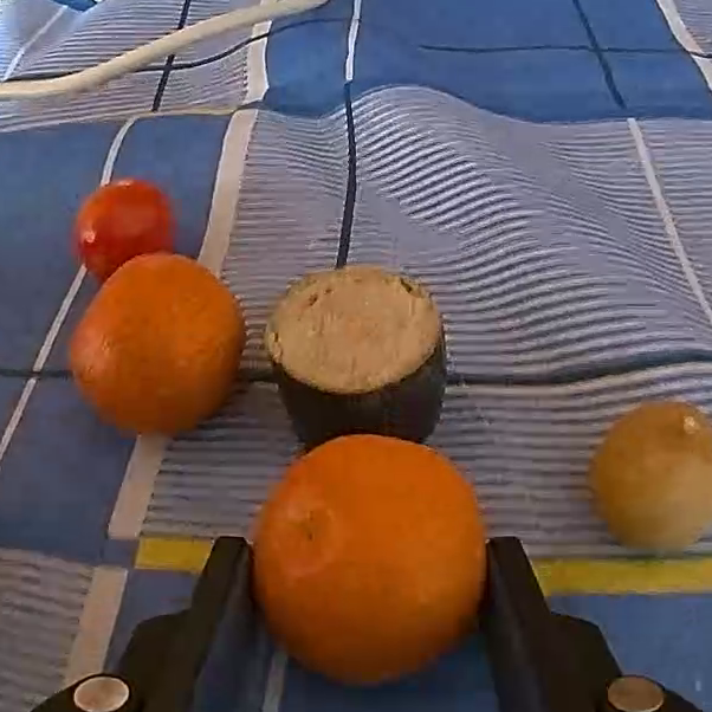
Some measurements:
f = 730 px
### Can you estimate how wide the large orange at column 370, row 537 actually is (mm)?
35 millimeters

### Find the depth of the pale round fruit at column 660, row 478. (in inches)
4.7 inches

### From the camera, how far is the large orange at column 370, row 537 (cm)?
10.2 centimeters

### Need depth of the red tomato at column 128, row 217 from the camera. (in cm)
17.8 centimeters

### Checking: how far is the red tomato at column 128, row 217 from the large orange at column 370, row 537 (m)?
0.116 meters

